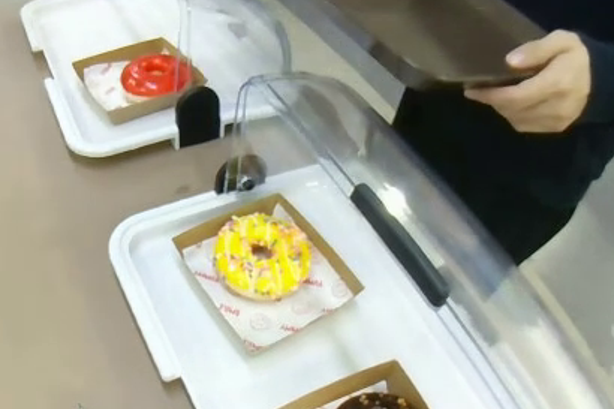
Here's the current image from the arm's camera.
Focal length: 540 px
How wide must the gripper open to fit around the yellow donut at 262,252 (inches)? Somewhere near 3.5 inches.
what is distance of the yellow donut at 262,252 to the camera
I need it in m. Approximately 0.511 metres.
